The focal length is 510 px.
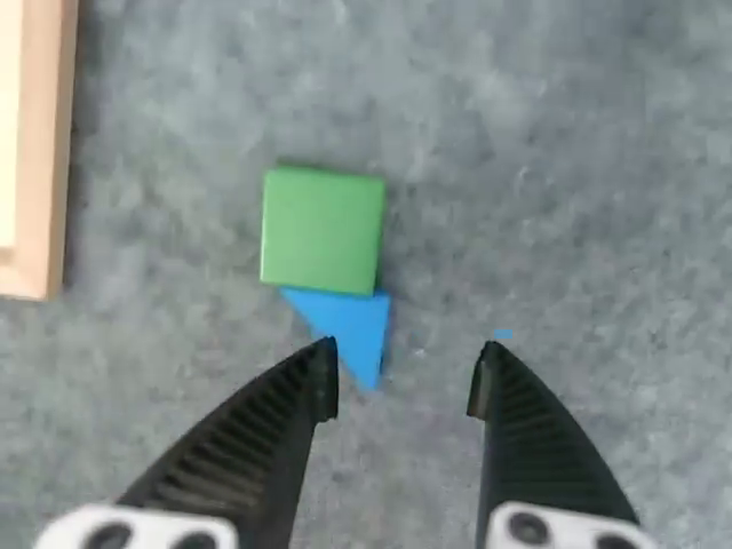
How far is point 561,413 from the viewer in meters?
0.102

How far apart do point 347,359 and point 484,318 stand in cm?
5.0

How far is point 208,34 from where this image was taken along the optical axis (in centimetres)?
14.7

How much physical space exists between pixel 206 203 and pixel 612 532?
0.136 m

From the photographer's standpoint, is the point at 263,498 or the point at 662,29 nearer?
the point at 263,498

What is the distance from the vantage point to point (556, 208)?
17.1cm

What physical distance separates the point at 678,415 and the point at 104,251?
0.213m

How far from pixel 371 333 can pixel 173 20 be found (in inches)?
4.24

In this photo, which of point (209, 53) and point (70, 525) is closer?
point (70, 525)

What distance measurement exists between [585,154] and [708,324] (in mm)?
82

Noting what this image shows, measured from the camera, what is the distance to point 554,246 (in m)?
0.174

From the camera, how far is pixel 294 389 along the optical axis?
10.8cm

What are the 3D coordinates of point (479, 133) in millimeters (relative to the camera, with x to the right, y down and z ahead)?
(32, -44, 161)

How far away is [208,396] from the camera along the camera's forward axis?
0.176 metres

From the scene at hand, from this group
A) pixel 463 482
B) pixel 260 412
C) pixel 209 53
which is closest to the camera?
pixel 260 412

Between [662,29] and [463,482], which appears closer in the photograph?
[662,29]

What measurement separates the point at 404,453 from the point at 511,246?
85 mm

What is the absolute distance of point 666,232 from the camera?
6.98 inches

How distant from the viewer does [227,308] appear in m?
0.168

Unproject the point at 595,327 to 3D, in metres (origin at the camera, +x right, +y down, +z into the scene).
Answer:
(0.078, 0.019, 0.185)

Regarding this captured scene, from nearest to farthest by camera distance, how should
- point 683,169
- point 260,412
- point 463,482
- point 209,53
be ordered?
point 260,412 < point 209,53 < point 683,169 < point 463,482

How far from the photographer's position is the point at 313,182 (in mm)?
150

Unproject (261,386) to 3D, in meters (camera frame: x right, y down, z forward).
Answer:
(-0.024, 0.023, 0.107)
